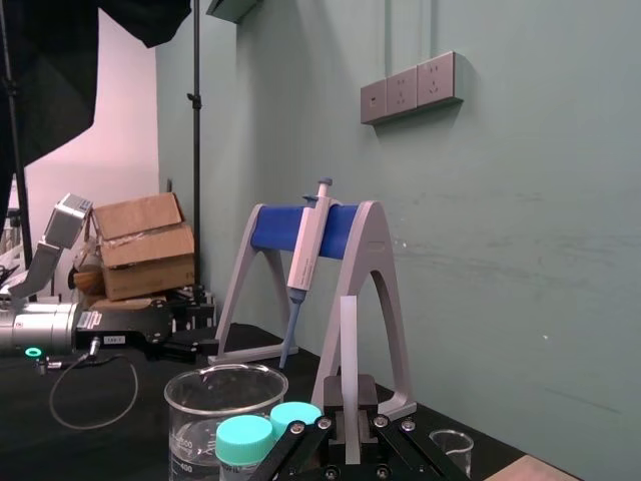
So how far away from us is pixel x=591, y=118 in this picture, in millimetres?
592 mm
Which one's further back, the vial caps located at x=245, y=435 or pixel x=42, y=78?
pixel x=42, y=78
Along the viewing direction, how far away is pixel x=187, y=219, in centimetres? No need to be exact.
211 cm
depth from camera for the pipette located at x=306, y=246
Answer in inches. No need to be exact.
19 in
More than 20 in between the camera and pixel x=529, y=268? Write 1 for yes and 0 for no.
1
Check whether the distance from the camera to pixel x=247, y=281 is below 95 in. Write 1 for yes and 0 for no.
1
